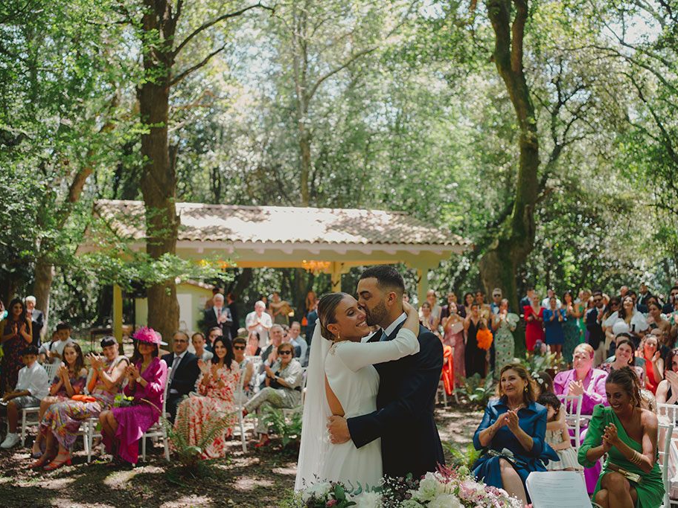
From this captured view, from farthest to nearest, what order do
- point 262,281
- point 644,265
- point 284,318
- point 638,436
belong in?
point 262,281 → point 644,265 → point 284,318 → point 638,436

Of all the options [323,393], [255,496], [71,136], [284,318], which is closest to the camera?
[323,393]

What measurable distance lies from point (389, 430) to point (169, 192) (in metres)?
8.29

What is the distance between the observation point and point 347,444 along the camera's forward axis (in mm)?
3124

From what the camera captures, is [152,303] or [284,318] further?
[284,318]

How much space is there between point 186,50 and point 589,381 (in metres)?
16.0

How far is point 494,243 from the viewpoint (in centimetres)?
1508

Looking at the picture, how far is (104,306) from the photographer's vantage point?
27.2m

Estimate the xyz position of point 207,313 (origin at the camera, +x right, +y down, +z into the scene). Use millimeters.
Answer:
(-2423, 1095, 12851)

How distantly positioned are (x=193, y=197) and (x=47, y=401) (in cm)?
2078

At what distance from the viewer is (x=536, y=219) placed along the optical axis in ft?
82.5

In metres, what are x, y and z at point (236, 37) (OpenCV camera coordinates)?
(-3.71, -7.82, 25.23)

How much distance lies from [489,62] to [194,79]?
11200 mm

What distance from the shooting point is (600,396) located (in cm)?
650

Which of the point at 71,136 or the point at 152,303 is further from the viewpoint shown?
the point at 152,303

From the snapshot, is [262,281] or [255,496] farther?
[262,281]

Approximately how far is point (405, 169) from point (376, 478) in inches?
949

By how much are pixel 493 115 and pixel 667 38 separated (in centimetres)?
1098

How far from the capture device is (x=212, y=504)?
6.31 m

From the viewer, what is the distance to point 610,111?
19.1m

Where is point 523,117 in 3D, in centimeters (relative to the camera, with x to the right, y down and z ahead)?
(363, -268, 1380)

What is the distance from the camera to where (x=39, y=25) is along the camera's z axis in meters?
7.58

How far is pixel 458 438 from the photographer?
349 inches
